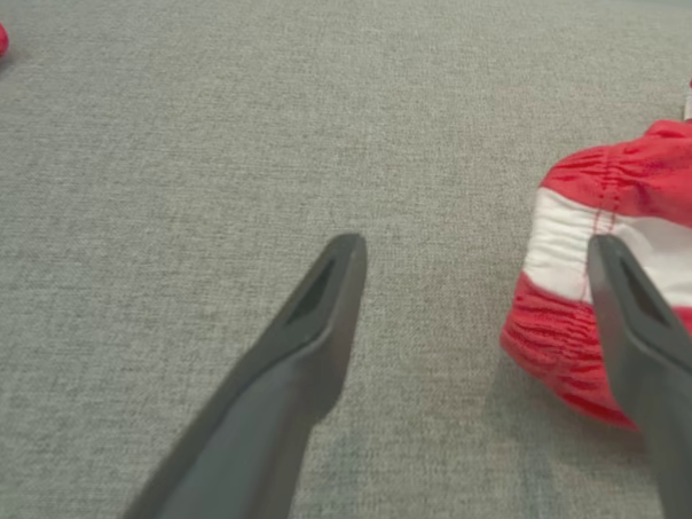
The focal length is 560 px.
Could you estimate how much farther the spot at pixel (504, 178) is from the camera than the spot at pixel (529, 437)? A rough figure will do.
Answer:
6 centimetres
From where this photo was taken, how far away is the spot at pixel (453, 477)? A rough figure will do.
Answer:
14 centimetres
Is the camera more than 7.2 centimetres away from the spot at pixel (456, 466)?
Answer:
yes
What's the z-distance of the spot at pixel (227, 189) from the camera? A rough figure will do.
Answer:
20 centimetres
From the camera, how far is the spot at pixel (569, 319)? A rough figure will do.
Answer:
12 centimetres
